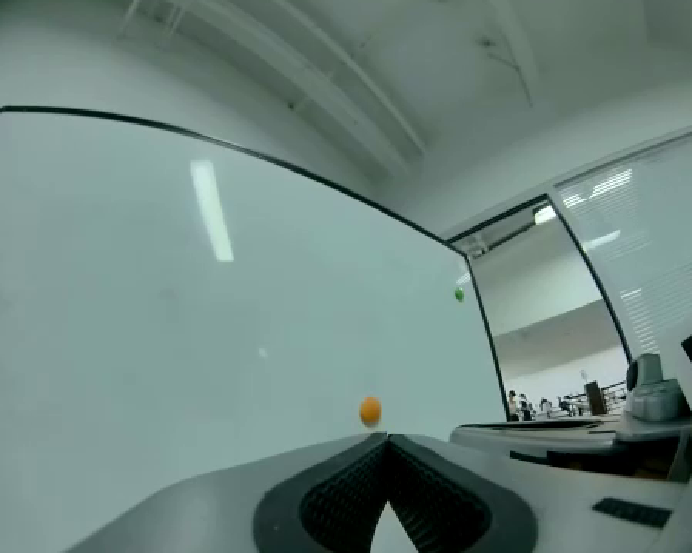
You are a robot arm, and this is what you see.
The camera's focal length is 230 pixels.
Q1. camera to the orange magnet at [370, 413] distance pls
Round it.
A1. The orange magnet at [370, 413] sits about 25 cm away.

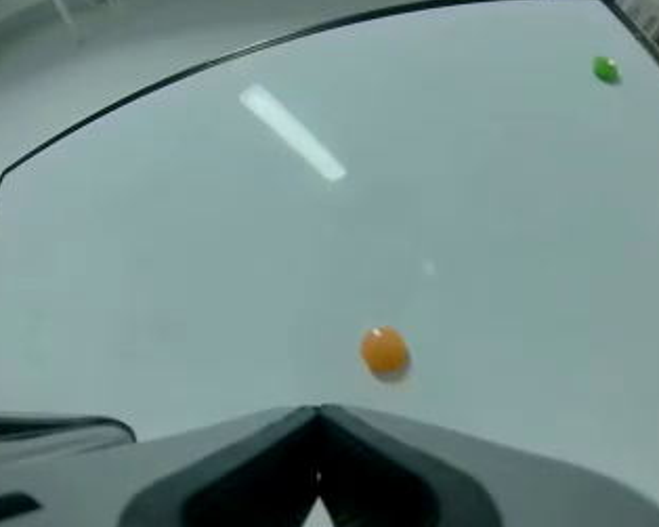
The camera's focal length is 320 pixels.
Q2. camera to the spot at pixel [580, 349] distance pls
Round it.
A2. The spot at pixel [580, 349] sits about 18 cm away.

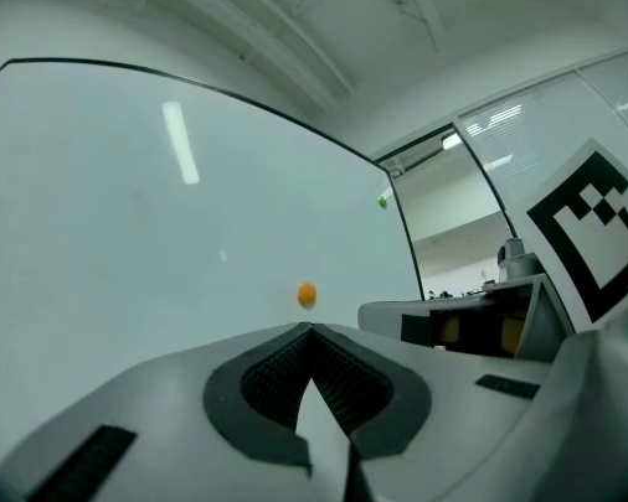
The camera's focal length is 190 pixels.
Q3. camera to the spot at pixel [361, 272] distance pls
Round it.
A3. The spot at pixel [361, 272] sits about 35 cm away.

